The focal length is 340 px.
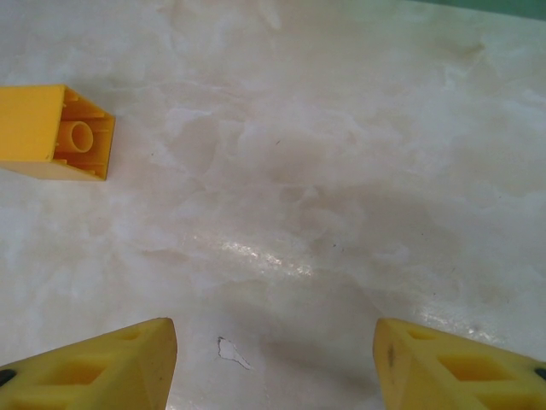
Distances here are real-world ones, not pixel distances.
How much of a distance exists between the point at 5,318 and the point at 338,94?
182 mm

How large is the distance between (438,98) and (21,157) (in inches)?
6.52

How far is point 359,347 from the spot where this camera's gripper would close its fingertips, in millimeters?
47

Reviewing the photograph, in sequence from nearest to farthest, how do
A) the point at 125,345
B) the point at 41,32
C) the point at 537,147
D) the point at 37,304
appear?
the point at 125,345 → the point at 537,147 → the point at 37,304 → the point at 41,32

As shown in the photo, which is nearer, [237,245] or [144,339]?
[144,339]

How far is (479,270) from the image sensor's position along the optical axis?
4.74 inches

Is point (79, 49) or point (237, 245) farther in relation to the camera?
point (79, 49)

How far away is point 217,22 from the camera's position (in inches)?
6.25

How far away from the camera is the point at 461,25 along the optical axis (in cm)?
13.7

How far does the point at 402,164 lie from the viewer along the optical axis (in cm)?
13.2

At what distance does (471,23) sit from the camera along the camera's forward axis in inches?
5.35

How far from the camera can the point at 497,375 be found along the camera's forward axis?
2.56 inches

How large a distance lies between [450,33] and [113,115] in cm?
15.4

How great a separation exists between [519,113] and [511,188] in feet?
0.098

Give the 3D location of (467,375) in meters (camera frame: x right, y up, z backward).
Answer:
(0.042, -0.036, -0.072)

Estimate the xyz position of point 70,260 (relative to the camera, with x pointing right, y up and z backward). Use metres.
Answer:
(-0.093, -0.024, -0.153)

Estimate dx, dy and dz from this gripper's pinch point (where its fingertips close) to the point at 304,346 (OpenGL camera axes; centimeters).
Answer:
(1.1, -1.7, -3.4)

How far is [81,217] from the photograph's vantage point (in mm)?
155

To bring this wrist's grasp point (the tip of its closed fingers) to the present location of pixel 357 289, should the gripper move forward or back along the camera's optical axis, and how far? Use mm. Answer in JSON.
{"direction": "forward", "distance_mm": 34}

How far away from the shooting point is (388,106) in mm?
137

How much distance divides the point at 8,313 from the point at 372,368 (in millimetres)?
163

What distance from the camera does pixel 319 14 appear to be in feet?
0.490

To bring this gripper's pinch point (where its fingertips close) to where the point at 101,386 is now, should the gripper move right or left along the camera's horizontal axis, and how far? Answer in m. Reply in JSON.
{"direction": "left", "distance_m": 0.031}

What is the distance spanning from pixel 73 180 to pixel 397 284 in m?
0.152

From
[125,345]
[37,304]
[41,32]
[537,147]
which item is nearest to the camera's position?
[125,345]

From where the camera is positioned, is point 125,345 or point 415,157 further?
point 415,157

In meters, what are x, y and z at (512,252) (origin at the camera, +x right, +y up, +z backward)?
(0.086, -0.016, -0.119)
